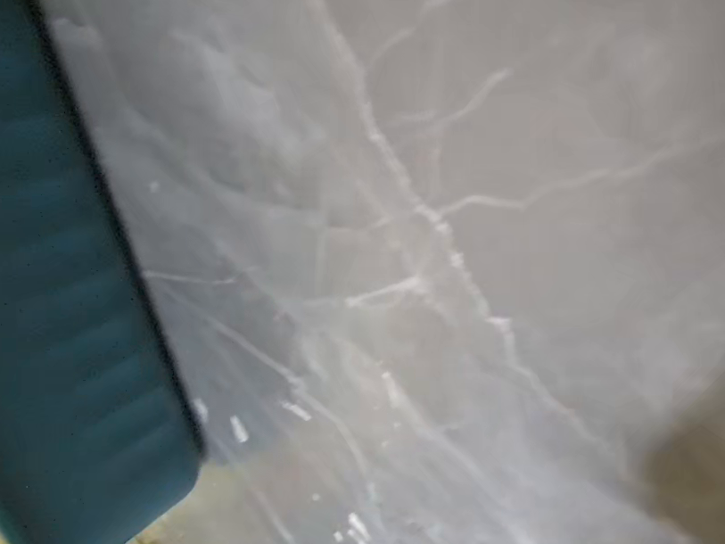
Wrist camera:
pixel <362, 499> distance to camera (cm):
18.1
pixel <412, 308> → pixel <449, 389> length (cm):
1.8
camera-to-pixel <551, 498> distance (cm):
11.1
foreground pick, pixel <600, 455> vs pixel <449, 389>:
pixel <600, 455>
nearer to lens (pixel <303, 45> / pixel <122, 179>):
pixel <303, 45>
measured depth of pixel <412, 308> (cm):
12.4
